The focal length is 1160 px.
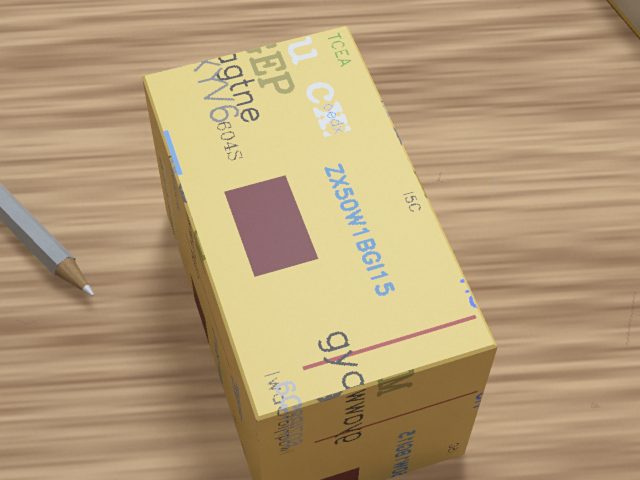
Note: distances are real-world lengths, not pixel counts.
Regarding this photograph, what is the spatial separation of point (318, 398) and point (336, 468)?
2.01 inches

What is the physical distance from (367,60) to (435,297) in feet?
0.539

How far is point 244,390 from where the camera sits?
297mm

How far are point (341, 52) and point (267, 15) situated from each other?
0.379 ft

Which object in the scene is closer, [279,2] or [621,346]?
[621,346]

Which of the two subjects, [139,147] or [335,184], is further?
[139,147]

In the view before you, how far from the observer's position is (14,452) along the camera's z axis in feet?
1.180

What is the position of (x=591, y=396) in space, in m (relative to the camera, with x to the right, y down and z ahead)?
(0.087, 0.050, 0.372)

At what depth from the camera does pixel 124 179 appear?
1.361ft

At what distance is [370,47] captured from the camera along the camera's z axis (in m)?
0.449

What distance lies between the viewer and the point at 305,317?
0.989 ft

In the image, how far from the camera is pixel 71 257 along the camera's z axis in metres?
0.389

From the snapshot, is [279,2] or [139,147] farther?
[279,2]

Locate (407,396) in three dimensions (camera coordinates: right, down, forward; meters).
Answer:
(0.023, 0.041, 0.306)

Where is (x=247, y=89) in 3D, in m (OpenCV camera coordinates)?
(-0.021, -0.044, 0.342)

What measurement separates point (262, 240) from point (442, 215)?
0.365ft

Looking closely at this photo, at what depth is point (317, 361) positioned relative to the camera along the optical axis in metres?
0.295

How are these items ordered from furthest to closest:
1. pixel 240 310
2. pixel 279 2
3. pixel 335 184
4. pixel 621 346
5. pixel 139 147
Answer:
1. pixel 279 2
2. pixel 139 147
3. pixel 621 346
4. pixel 335 184
5. pixel 240 310

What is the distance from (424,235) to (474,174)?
0.355 ft

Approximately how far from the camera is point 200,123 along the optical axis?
1.099 feet

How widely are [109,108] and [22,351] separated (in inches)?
4.03

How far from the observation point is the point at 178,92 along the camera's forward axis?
341 millimetres

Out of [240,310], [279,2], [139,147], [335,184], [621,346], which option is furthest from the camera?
[279,2]
